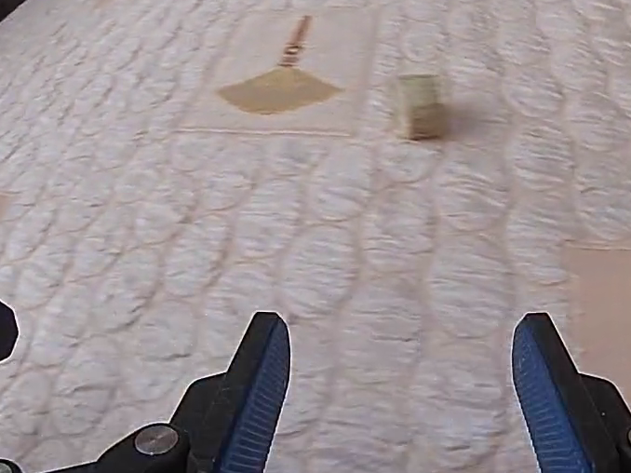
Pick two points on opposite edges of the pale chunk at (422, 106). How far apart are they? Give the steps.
Physical size ≈ 2.9 cm
Edges: (422, 74), (422, 140)
Apparent size = 140 - 74 = 66 px
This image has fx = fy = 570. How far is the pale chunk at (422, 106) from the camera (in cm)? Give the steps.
Depth = focal length * physical size / apparent size = 570 * 2.9 / 66 = 25.0 cm
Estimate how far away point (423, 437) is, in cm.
16.4
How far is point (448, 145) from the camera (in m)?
0.257
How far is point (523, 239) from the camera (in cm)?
21.3
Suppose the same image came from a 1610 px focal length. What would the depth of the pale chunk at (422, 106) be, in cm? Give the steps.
Depth = focal length * physical size / apparent size = 1610 * 2.9 / 66 = 70.7 cm
